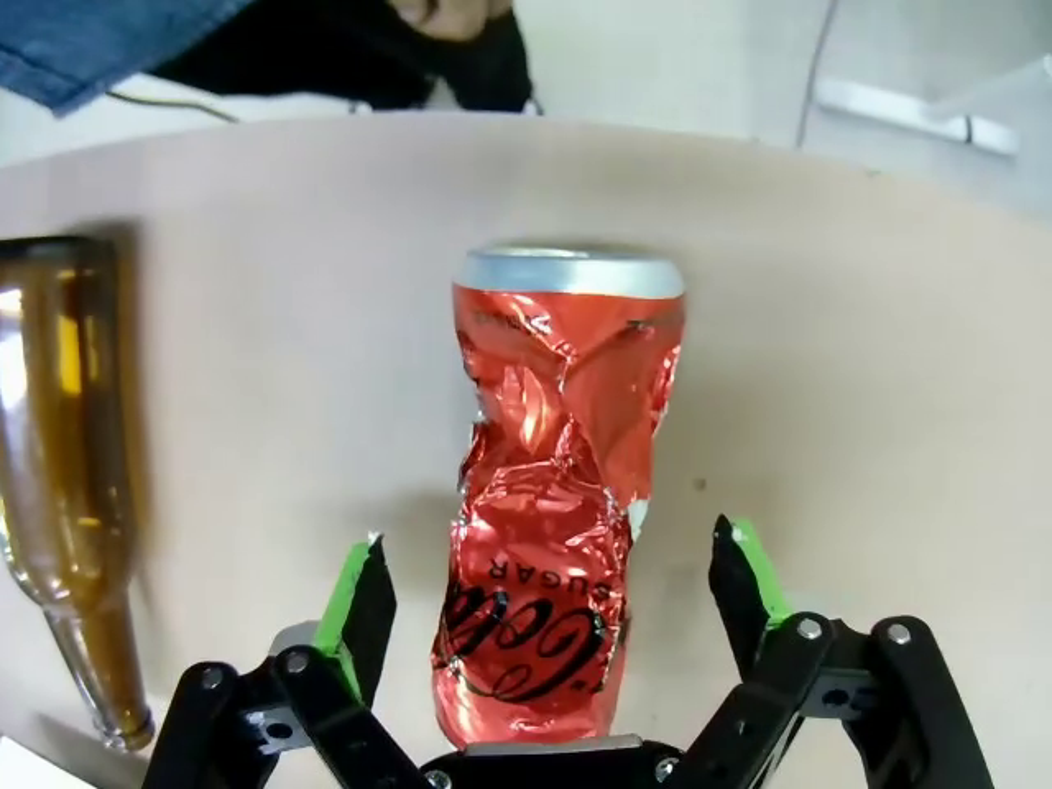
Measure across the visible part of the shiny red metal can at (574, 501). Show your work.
Actual size: about 4.0 cm
Edge pixels: (461, 495), (647, 505)
Apparent size = sqrt((647 - 461)^2 + (505 - 495)^2) = 186 px
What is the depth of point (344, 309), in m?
0.16
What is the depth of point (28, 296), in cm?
12.3
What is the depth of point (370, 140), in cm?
15.1
